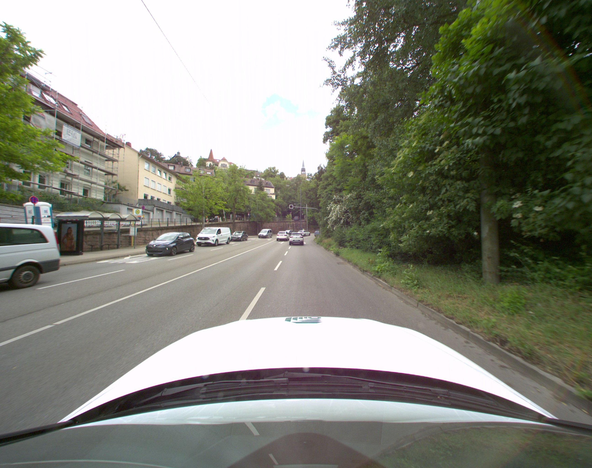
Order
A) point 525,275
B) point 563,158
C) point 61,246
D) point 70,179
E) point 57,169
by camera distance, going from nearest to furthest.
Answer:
point 563,158
point 525,275
point 61,246
point 57,169
point 70,179

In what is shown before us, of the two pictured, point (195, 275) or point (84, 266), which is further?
point (84, 266)

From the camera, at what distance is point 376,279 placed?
711 centimetres

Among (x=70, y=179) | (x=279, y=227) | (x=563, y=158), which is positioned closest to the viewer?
(x=563, y=158)

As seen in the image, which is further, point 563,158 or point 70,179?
point 70,179

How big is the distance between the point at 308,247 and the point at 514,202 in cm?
1972

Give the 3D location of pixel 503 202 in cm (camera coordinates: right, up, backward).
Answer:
(373, 55, -407)

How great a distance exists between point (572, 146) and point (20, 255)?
12104 millimetres

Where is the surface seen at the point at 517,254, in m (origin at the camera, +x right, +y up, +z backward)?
(4.84, -0.48, -4.93)

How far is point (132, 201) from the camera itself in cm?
3686

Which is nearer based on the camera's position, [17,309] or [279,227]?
[17,309]

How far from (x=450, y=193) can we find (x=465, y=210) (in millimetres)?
841

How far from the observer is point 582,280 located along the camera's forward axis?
346 cm

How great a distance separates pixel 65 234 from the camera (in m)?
7.68

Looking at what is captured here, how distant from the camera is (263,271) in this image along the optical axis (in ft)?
30.1

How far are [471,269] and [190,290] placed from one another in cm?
708

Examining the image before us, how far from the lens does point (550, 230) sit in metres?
3.49

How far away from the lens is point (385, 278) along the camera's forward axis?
655 cm

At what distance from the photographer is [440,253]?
6745 mm

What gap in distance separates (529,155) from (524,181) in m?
0.52

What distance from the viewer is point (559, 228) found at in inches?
125

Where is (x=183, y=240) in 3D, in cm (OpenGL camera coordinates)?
(-828, -51, -1565)

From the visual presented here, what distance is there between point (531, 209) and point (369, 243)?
7633mm
